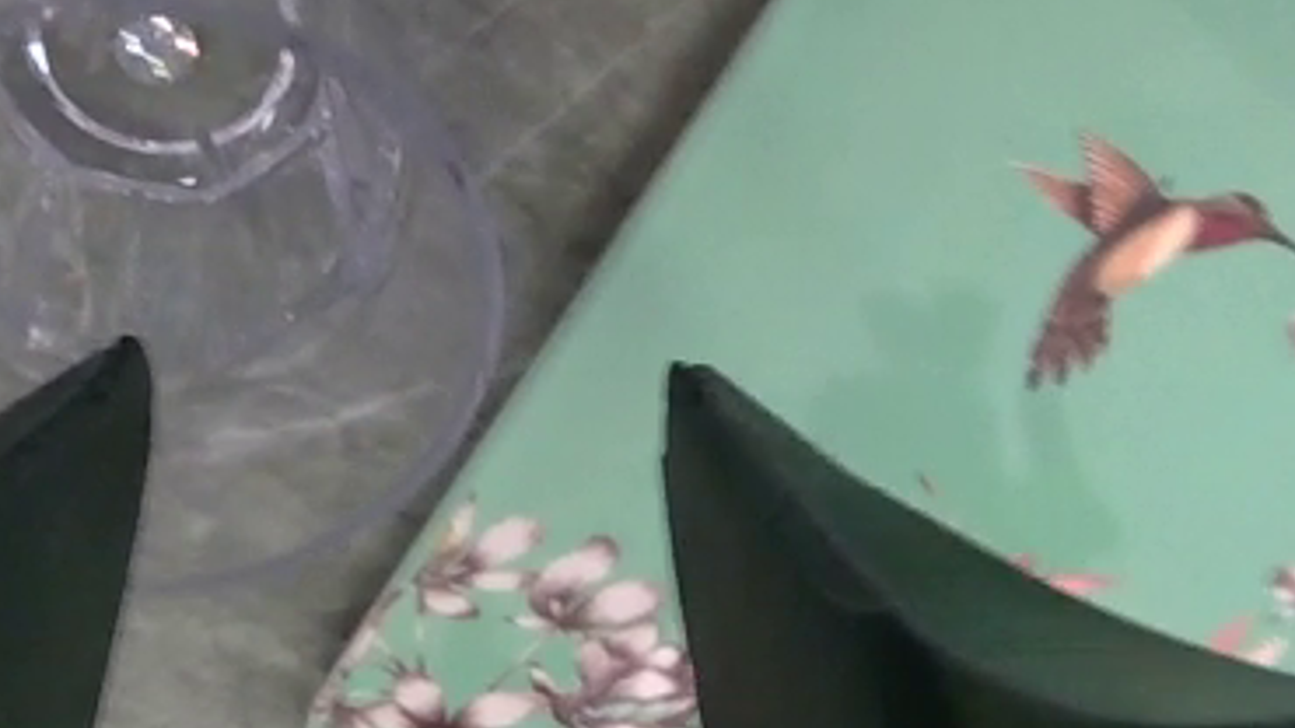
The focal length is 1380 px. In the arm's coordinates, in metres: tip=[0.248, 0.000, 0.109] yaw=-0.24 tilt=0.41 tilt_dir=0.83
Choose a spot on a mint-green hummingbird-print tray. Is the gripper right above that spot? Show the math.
Mint-green hummingbird-print tray: pixel (1128, 190)
Spot straight below the gripper: (310, 36)
Offset right in the picture ~ 0.163 m
Offset up in the picture ~ -0.043 m
Picture right, in the arm's axes = (cos(yaw), sin(yaw)) = (cos(-0.24), sin(-0.24)) = (0.971, -0.238)
Picture up, in the arm's axes = (-sin(yaw), cos(yaw)) = (0.238, 0.971)
Move = offset right * picture right + offset up * picture up = 0.163 * (0.971, -0.238) + (-0.043) * (0.238, 0.971) = (0.148, -0.081) m
Target = tip + move = (0.248, 0.000) + (0.148, -0.081) = (0.396, -0.081) m
Length of the move = sqrt(0.148**2 + (-0.081)**2) = 0.169 m
Lined up (within 0.02 m)? 0.169 >= 0.02, so no
